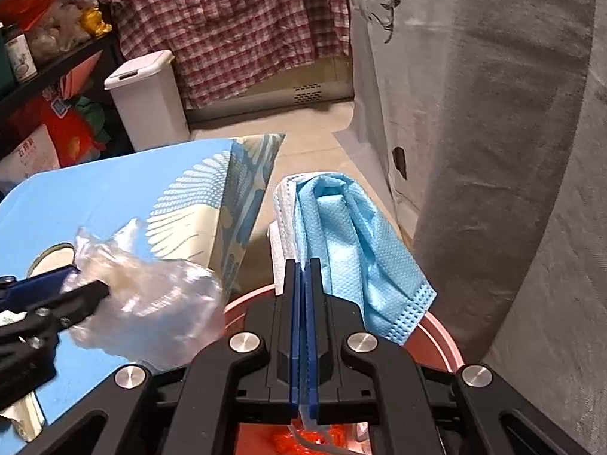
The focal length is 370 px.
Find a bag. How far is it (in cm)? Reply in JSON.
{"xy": [146, 317], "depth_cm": 15.6}
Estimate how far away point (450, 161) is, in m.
0.288
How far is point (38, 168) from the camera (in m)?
0.736
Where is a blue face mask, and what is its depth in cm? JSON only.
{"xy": [361, 244], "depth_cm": 13.8}
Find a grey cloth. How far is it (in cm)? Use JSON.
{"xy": [600, 88], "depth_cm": 15.1}
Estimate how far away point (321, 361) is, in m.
0.075
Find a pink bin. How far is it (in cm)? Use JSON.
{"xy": [439, 346], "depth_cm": 27.8}
